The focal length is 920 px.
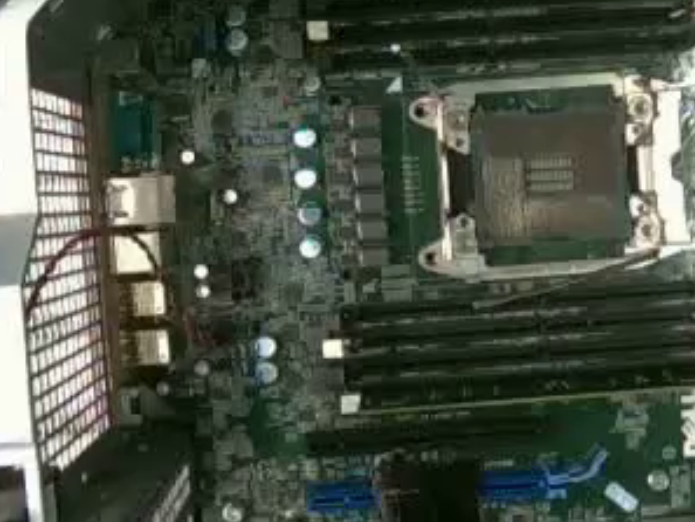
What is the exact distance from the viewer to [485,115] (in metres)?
0.345

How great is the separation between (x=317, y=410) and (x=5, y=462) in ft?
0.535

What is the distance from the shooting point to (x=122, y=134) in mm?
340

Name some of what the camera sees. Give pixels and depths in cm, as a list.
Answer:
- processor socket (534, 174): 34.8 cm
- motherboard (244, 235): 35.3 cm

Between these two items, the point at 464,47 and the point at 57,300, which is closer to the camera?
the point at 57,300

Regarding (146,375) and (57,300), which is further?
(146,375)

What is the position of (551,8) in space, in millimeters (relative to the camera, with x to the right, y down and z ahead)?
(77, -96, 344)

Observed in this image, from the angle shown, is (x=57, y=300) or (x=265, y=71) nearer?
(x=57, y=300)

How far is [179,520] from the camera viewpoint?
1.059ft

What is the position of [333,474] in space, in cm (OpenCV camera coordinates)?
(-0.5, 8.2, 35.9)

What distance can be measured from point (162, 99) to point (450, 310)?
0.135m

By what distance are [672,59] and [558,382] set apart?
131mm

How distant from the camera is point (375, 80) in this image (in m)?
0.348

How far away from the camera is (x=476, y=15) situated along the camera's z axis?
0.345m

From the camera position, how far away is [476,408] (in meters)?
0.356

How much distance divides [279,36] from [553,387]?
0.169 meters

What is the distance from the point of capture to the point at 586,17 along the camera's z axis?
0.343 meters

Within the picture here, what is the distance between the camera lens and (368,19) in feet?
1.129
